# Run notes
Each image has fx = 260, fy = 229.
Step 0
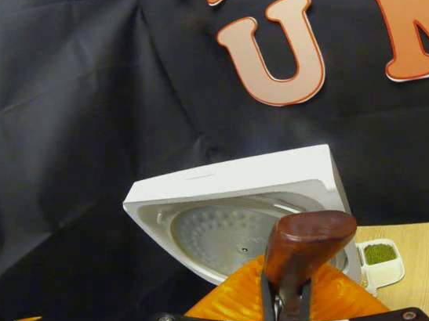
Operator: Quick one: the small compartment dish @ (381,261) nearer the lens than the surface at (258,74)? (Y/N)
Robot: Y
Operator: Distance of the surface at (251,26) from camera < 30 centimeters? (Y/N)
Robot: N
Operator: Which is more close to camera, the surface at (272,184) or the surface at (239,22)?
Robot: surface at (272,184)
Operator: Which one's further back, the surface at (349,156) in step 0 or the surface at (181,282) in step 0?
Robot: surface at (181,282) in step 0
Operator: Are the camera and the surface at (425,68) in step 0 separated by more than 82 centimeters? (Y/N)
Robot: N
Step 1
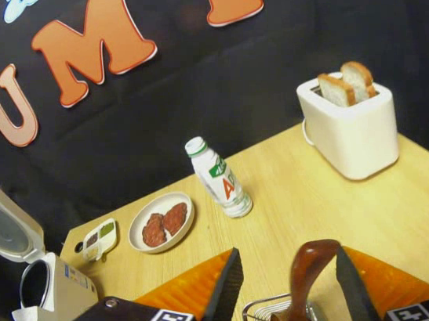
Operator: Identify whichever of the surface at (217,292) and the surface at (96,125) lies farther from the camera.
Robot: surface at (96,125)
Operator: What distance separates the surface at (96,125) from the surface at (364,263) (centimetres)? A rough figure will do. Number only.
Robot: 82
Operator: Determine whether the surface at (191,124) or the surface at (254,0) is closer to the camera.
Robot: surface at (254,0)
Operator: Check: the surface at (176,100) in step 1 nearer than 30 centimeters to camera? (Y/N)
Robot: N
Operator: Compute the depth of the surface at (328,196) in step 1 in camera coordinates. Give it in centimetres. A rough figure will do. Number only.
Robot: 43
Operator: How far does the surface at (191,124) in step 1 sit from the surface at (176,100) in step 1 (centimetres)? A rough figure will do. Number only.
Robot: 10
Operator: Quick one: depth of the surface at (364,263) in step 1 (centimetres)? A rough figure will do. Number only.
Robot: 10
